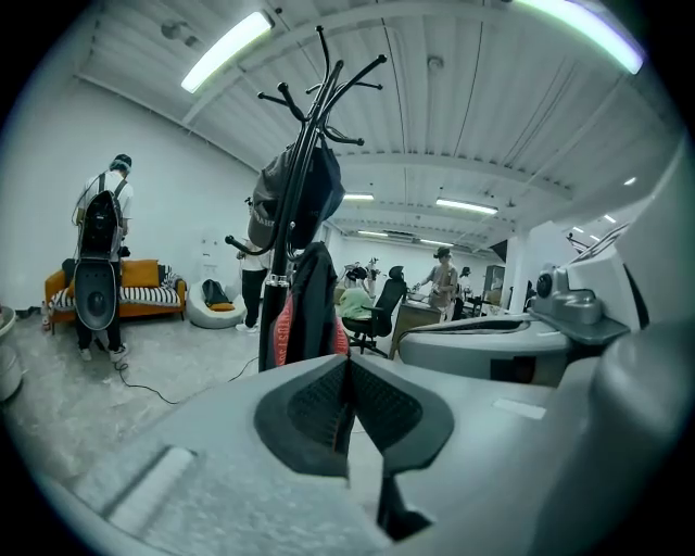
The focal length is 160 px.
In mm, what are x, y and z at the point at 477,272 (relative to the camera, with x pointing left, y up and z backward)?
(-4264, 118, -4515)

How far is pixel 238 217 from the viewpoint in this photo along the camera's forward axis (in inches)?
101.96

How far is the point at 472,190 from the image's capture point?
2396 mm

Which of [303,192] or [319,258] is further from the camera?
[303,192]

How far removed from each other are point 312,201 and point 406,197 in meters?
3.715

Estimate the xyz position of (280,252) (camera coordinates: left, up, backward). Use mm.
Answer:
(139, 49, -330)

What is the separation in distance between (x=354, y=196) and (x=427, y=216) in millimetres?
2116

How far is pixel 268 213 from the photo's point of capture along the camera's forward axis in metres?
0.356

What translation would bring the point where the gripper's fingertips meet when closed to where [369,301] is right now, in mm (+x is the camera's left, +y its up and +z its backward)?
(-281, -269, -1905)

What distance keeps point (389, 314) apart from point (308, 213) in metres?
1.666

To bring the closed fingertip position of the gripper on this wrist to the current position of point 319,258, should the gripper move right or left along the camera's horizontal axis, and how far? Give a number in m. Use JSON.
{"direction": "left", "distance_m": 0.046}

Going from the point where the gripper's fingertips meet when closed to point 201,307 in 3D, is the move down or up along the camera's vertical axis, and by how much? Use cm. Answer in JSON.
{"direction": "down", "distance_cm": 35.9}

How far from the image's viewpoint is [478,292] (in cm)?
444.6

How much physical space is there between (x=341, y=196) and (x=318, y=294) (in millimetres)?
257

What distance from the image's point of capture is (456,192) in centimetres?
264.5

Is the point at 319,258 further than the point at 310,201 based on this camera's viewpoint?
No

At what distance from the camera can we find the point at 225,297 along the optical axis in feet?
7.018

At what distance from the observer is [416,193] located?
3133mm

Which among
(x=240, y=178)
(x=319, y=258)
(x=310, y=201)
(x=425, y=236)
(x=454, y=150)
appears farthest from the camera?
(x=425, y=236)

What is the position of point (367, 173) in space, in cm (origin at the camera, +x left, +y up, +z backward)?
(-39.5, 193.1, -277.3)

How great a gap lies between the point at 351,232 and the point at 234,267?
11.711 ft

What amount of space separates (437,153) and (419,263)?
10.673ft

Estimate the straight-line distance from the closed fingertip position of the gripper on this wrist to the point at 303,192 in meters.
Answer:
0.341

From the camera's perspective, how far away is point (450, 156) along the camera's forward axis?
181.1 centimetres

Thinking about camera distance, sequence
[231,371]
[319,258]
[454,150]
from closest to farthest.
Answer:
[319,258]
[231,371]
[454,150]

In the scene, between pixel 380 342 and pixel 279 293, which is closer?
pixel 279 293

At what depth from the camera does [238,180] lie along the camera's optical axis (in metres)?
2.448
